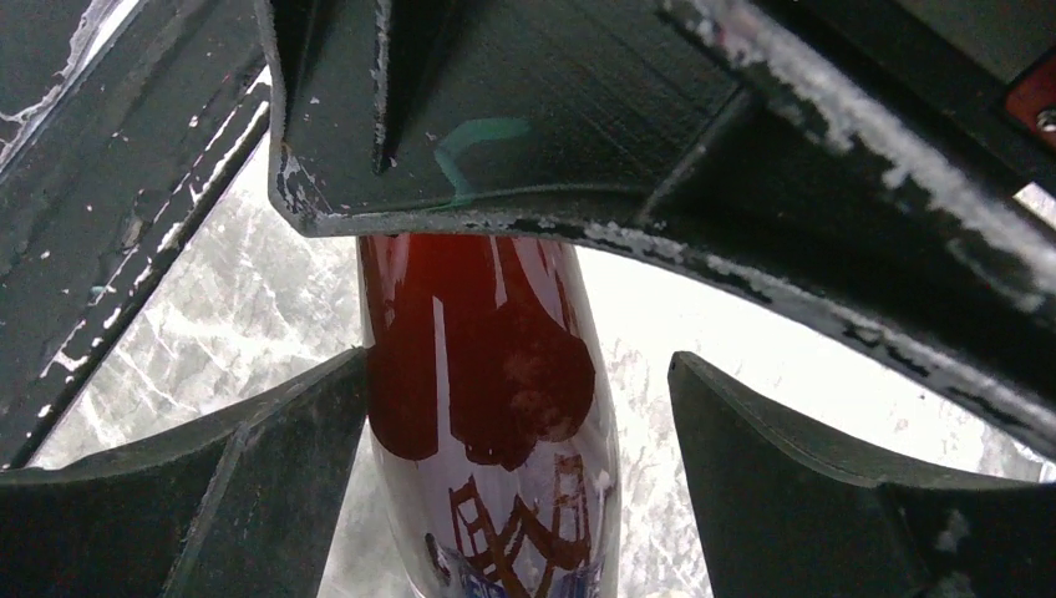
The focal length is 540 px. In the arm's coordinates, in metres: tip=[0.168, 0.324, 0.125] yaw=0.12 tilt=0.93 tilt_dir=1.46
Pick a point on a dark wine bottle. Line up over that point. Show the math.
Dark wine bottle: at (493, 424)
Spot straight below the gripper: (516, 364)
Offset right in the image ≈ -0.014 m
Offset up in the image ≈ -0.008 m
Image right, in the arm's axes = (cos(yaw), sin(yaw)) = (cos(0.12), sin(0.12)) = (0.993, 0.120)
Image up, in the arm's axes = (-sin(yaw), cos(yaw)) = (-0.120, 0.993)
Move = offset right × image right + offset up × image up = -0.014 × (0.993, 0.120) + (-0.008) × (-0.120, 0.993) = (-0.013, -0.010) m
Target = tip + move = (0.168, 0.324) + (-0.013, -0.010) = (0.155, 0.314) m
Length of the move = √((-0.013)² + (-0.010)²) = 0.016 m
Lined up before the move (within 0.02 m)? 0.016 < 0.02, so yes
